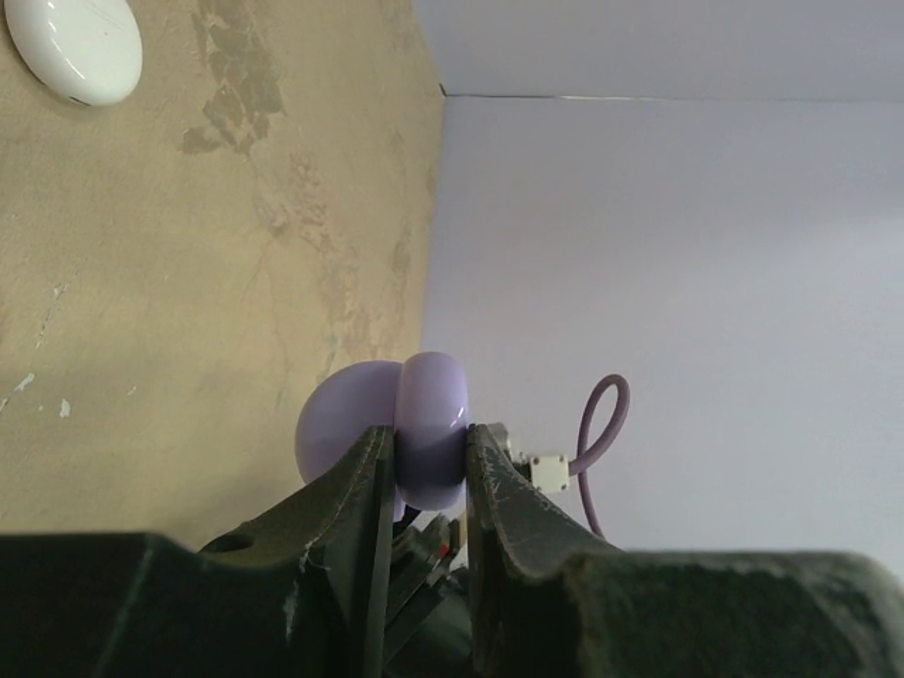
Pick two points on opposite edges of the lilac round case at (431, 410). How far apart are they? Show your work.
Actual size ≈ 4.2 cm
Edge pixels: (431, 353), (431, 509)
Apparent size = 509 − 353 = 156 px
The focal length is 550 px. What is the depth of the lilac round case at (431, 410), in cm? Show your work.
Depth = focal length × actual size ÷ apparent size = 550 × 4.2 ÷ 156 = 14.8 cm
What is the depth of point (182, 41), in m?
0.274
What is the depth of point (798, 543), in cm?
78.2
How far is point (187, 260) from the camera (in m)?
0.292
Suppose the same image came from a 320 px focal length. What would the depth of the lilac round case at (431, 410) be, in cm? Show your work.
Depth = focal length × actual size ÷ apparent size = 320 × 4.2 ÷ 156 = 8.6 cm
